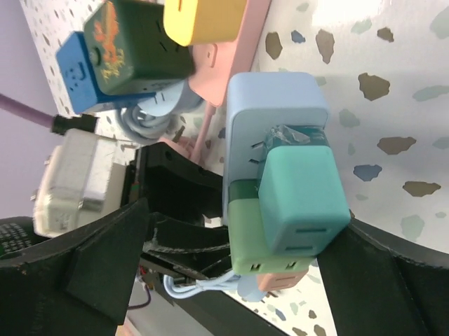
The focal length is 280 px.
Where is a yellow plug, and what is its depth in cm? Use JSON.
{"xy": [192, 21], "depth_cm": 15.5}
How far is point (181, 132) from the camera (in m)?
0.29
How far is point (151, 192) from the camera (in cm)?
18.7
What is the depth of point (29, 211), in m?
0.68
